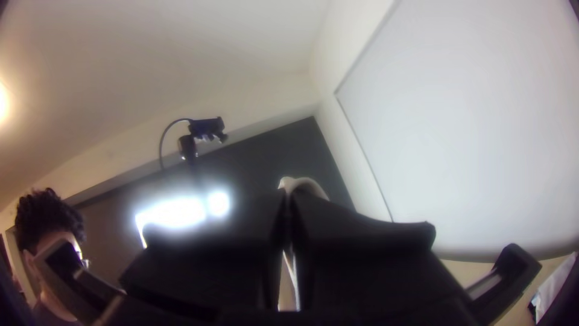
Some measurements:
### closer to camera: point x=296, y=118 or point x=311, y=25?
Point x=311, y=25.

### Camera-to-point x=124, y=229 range? (Unit: m)
1.38 m.

### What distance separates point x=265, y=50 from point x=296, y=118? (Unit: m)
0.77 m.

### Find the distance between point x=211, y=161 and the camera. (Unit: m)
1.82 m.

### Work out how far point x=139, y=185 is from the camera's viewpoint. (Unit: m)
1.55 m.

### distance from camera to point x=265, y=50? (Unit: m)
1.45 m.

